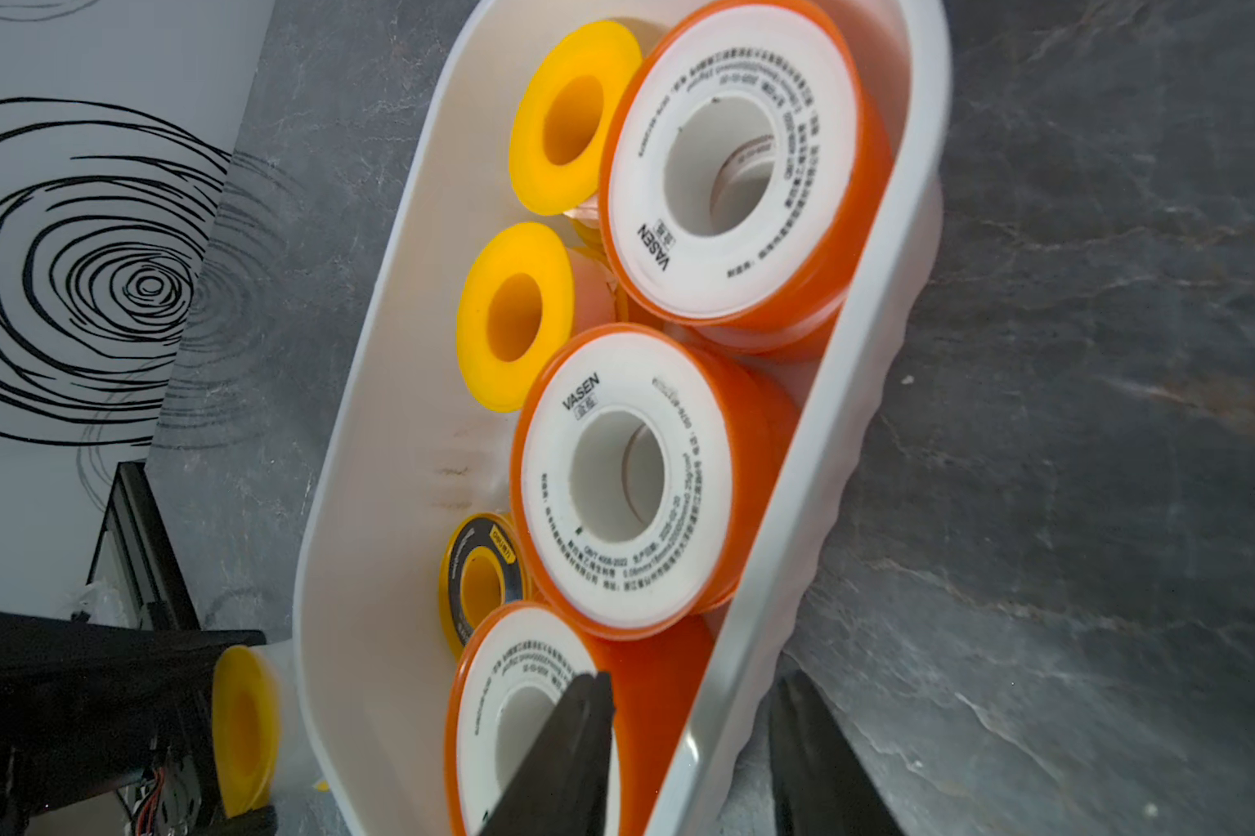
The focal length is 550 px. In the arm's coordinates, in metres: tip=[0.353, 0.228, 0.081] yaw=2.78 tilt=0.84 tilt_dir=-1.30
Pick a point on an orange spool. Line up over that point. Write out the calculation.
Orange spool: pixel (750, 83)
Where the gripper would land: (706, 690)
Offset right in the picture ~ 0.006 m
Offset up in the picture ~ 0.119 m
Picture right, in the arm's axes = (cos(yaw), sin(yaw)) = (cos(2.78), sin(2.78)) = (-0.935, 0.354)
Picture up, in the arm's axes = (-sin(yaw), cos(yaw)) = (-0.354, -0.935)
Move = offset right * picture right + offset up * picture up = 0.006 * (-0.935, 0.354) + 0.119 * (-0.354, -0.935) = (-0.048, -0.109) m
Target = tip + move = (0.353, 0.228) + (-0.048, -0.109) = (0.305, 0.119) m
Distance to move = sqrt((-0.048)**2 + (-0.109)**2) = 0.119 m
Already lined up (within 0.02 m)? 0.119 >= 0.02, so no
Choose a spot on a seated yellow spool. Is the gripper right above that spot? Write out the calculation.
Seated yellow spool: pixel (537, 288)
Where the gripper would land: (706, 690)
Offset right in the picture ~ -0.079 m
Offset up in the picture ~ 0.094 m
Picture right, in the arm's axes = (cos(yaw), sin(yaw)) = (cos(2.78), sin(2.78)) = (-0.935, 0.354)
Picture up, in the arm's axes = (-sin(yaw), cos(yaw)) = (-0.354, -0.935)
Move = offset right * picture right + offset up * picture up = -0.079 * (-0.935, 0.354) + 0.094 * (-0.354, -0.935) = (0.041, -0.116) m
Target = tip + move = (0.353, 0.228) + (0.041, -0.116) = (0.394, 0.112) m
Distance to move = sqrt(0.041**2 + (-0.116)**2) = 0.123 m
Lined up (within 0.02 m)? 0.123 >= 0.02, so no
